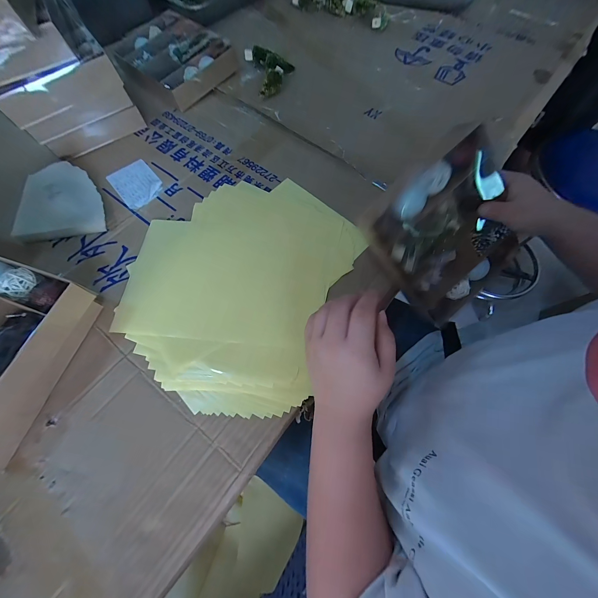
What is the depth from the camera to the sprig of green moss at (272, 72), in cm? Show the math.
Opposite edges: (244, 54), (282, 80)
True span parallel to the image plane ~ 9.6 cm
Span in the image = sqrt((282 - 244)**2 + (80 - 54)**2) = 46 px
Focal length ~ 260 px
Depth = focal length * true span / span in the image = 260 * 9.6 / 46 = 54.3 cm
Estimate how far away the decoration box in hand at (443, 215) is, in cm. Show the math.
Opposite edges: (368, 248), (489, 138)
True span parallel to the image plane ~ 21.5 cm
Span in the image = sqrt((489 - 368)**2 + (248 - 138)**2) = 164 px
Depth = focal length * true span / span in the image = 260 * 21.5 / 164 = 34.1 cm
